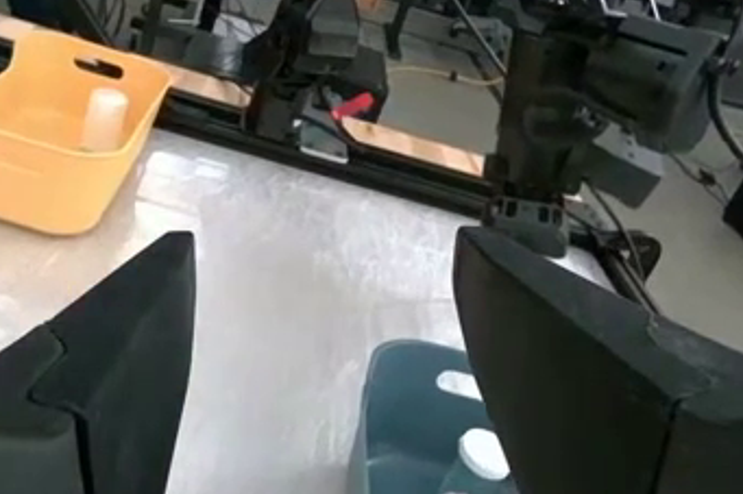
Q1. What's the along-axis gap between the gripper tips and the blue bin near (419,434)?
A: 29.2 inches
B: 8.9 inches
C: 16.1 inches
A1. B

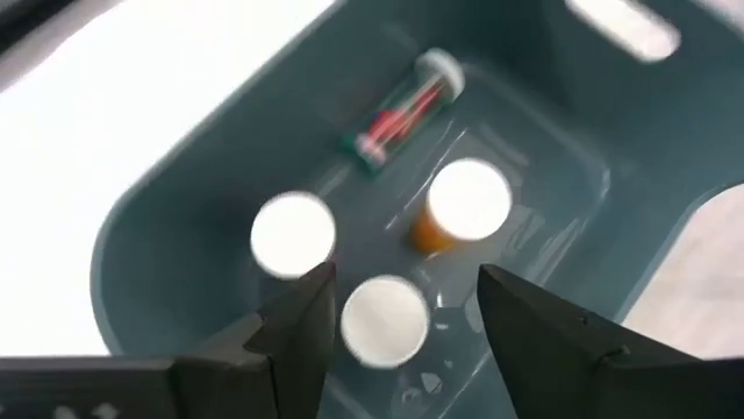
Q2. What's the along-axis gap between the gripper tips and the blue bin near (163,210)?
A2. 0.3 inches

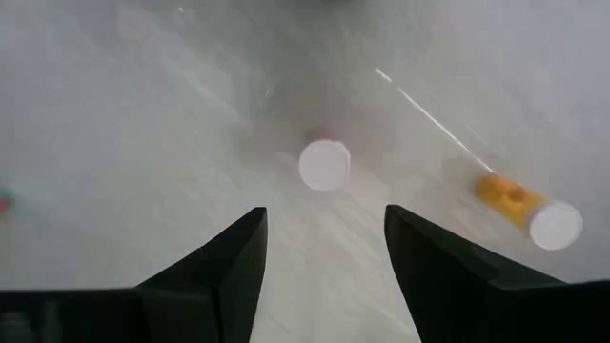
Q3. What's the along-axis gap between the gripper tips and the pinkish bottle near (324,164)?
A: 1.3 inches
B: 3.2 inches
C: 2.0 inches
A3. C

